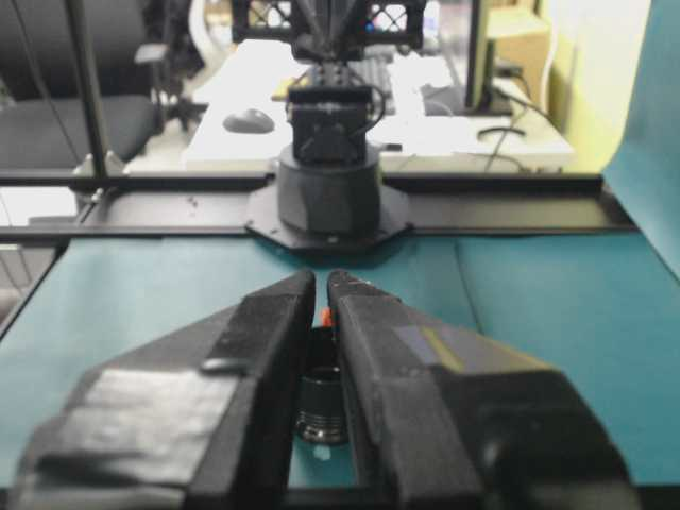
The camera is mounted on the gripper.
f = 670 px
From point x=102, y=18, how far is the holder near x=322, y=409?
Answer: In the real scene, point x=102, y=18 and the holder near x=322, y=409 are separated by 7.2 feet, point to point.
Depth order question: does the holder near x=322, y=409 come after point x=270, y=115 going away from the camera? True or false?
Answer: False.
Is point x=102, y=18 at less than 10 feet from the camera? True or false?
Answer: True.
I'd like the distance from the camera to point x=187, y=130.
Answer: Seen from the camera, point x=187, y=130 lies at a depth of 8.8 feet.
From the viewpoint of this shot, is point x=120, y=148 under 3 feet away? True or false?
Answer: False.
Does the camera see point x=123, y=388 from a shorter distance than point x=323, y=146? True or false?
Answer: True.
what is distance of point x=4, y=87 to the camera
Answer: The camera sees point x=4, y=87 at a depth of 7.3 feet.
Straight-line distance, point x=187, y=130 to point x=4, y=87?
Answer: Straight-line distance, point x=187, y=130 to point x=4, y=87: 2.3 feet.
